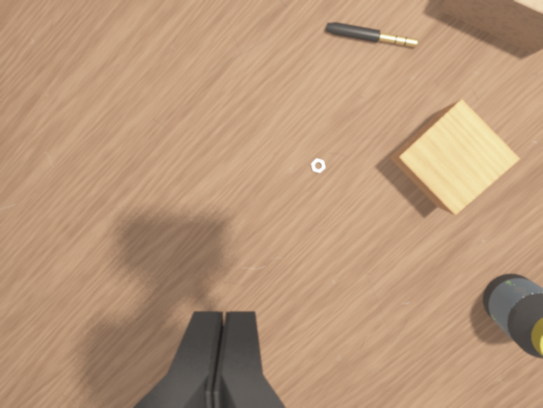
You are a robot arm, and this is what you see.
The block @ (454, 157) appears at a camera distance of 30.2 cm.
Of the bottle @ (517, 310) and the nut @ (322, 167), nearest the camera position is the bottle.
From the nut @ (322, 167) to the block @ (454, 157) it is 10.3 cm.
